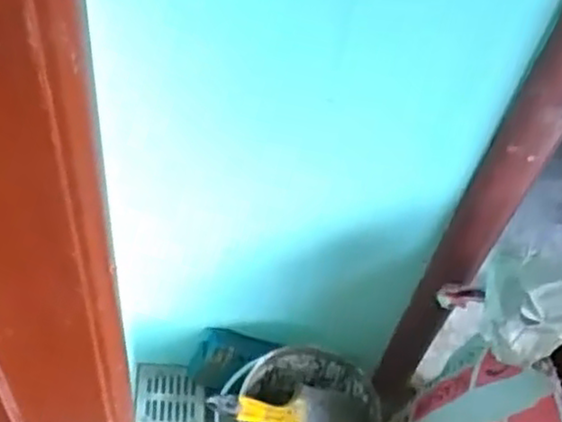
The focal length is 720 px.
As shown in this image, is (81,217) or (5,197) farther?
(81,217)

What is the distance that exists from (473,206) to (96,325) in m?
0.408

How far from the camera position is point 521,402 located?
713mm

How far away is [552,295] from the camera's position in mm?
642

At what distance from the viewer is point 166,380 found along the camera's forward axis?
3.480 ft

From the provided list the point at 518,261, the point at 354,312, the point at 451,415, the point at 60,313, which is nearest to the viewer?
the point at 60,313

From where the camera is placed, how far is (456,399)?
32.74 inches

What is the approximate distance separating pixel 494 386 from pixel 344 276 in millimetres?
232

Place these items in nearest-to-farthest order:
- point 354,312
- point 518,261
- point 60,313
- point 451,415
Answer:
point 60,313 < point 518,261 < point 451,415 < point 354,312

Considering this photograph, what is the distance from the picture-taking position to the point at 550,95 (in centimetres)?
63.0

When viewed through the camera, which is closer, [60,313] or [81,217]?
[81,217]

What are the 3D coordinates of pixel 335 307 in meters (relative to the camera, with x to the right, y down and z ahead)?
(0.070, 0.127, 0.950)

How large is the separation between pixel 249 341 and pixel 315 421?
16.1cm

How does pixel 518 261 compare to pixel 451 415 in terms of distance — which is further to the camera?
pixel 451 415

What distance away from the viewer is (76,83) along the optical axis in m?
0.390

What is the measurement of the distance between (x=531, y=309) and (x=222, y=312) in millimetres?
459

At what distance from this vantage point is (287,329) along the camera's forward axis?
0.977 meters

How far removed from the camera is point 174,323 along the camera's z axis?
3.326 ft

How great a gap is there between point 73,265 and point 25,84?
172 millimetres

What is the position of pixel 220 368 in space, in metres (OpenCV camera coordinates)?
(-0.088, 0.229, 1.031)

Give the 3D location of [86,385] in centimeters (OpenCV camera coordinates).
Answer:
(-18.1, 16.2, 64.5)

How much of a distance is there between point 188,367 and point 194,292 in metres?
0.136

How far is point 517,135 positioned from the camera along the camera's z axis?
2.194 ft
